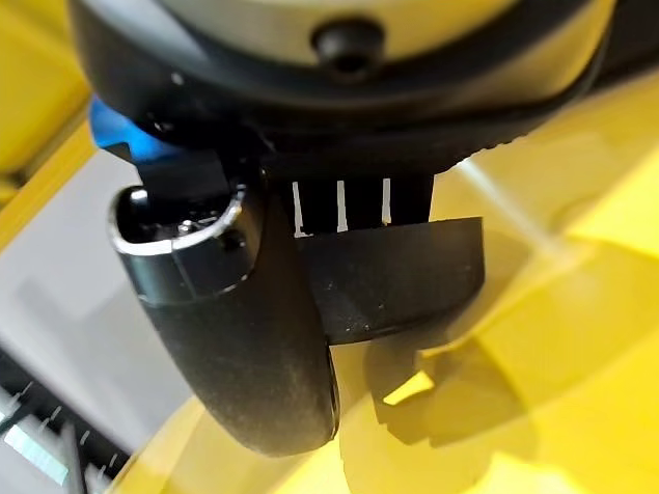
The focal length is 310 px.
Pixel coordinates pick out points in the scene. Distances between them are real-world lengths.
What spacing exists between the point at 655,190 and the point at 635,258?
0.037 metres

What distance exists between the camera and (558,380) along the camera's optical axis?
0.295 feet

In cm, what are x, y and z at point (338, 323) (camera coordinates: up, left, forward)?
(-2.3, -0.3, 9.3)

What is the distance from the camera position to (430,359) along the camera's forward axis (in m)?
0.128

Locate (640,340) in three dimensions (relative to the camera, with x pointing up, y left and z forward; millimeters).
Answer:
(-25, -84, 83)

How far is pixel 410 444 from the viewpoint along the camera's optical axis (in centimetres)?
10.8

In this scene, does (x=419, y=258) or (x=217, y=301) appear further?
(x=419, y=258)

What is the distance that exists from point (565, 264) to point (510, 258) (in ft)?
0.077

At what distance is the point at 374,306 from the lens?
97mm

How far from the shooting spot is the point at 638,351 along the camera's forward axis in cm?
8.2

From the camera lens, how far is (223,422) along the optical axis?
0.261 ft

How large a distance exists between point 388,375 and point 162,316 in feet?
0.346

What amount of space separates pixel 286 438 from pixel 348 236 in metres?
0.062

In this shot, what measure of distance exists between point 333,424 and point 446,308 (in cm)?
5.2

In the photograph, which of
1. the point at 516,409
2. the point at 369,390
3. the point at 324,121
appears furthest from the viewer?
the point at 369,390

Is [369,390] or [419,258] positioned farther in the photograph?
[369,390]

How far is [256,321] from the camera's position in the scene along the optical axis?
0.066m

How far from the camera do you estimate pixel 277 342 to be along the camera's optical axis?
0.070m

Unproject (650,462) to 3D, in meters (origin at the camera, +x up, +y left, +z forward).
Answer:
(-0.046, -0.069, 0.063)

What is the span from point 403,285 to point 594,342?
5.7 centimetres

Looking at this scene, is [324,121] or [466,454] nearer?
[324,121]

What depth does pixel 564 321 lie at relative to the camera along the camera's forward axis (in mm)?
102

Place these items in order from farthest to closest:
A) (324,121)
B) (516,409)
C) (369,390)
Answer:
(369,390)
(516,409)
(324,121)
